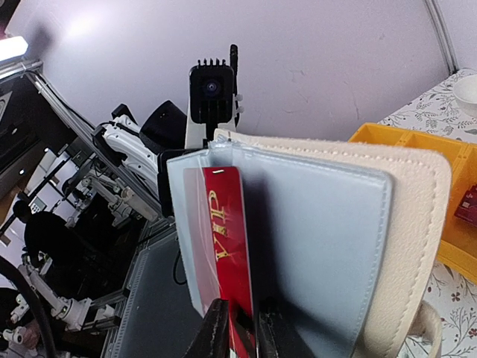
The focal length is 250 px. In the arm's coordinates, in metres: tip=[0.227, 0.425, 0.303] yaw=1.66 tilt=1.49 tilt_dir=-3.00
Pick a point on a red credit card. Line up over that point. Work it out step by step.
Red credit card: at (222, 180)
Going straight down, the gripper lands at: (242, 307)
Offset right in the picture: about 0.025 m, after correcting for the viewing angle (in raw pixels, the point is left of the landing spot)
Offset up in the picture: about 0.016 m
Picture right, in the arm's axes = (cos(yaw), sin(yaw)) = (cos(1.66), sin(1.66)) = (-0.089, 0.996)
Picture up, in the arm's axes = (-sin(yaw), cos(yaw)) = (-0.996, -0.089)
Move = offset right * picture right + offset up * picture up = 0.025 * (-0.089, 0.996) + 0.016 * (-0.996, -0.089) = (-0.018, 0.023) m
New position = tip + move = (0.227, 0.425) + (-0.018, 0.023) = (0.209, 0.448) m
Distance to move = sqrt((-0.018)^2 + 0.023^2) = 0.029 m
Already lined up (within 0.02 m)? 0.029 >= 0.02, so no
